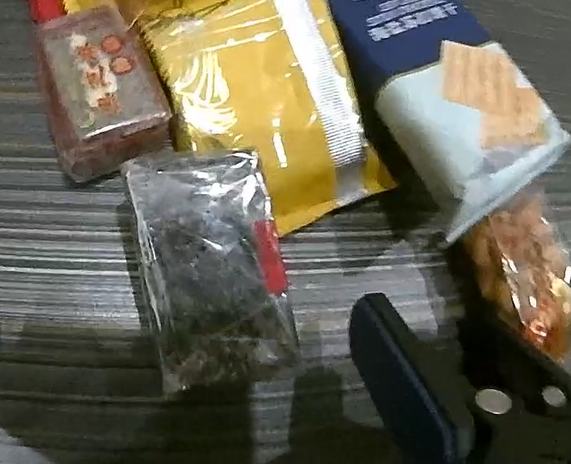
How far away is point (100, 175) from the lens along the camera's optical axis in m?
0.143

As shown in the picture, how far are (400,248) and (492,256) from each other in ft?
0.109

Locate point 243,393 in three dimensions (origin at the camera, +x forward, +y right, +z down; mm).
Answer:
(146, -11, 49)

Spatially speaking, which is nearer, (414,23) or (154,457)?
(154,457)

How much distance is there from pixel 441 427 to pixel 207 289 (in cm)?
6.4

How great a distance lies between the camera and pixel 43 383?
129 millimetres

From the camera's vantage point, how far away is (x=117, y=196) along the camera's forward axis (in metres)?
0.150

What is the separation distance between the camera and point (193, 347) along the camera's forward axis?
0.386 ft

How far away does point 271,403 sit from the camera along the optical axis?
148 mm

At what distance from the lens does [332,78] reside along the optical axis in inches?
6.04

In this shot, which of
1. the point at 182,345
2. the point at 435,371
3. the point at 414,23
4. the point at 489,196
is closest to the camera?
the point at 435,371

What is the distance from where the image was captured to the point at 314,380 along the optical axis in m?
0.153

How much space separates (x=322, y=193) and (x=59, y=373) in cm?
9.7

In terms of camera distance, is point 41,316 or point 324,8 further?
point 324,8

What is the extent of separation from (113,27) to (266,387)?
0.398 feet

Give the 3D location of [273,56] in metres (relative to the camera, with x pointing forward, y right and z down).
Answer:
(0.150, -0.003, -0.055)

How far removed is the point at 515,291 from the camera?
0.152 metres

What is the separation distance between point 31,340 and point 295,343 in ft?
0.252

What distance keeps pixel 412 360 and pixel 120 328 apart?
0.283ft

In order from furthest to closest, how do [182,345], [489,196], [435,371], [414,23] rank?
[414,23] > [489,196] > [182,345] > [435,371]

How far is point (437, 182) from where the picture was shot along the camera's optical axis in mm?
144

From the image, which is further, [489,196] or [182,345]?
[489,196]

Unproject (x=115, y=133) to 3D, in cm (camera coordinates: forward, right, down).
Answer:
(13.0, -4.7, -2.7)
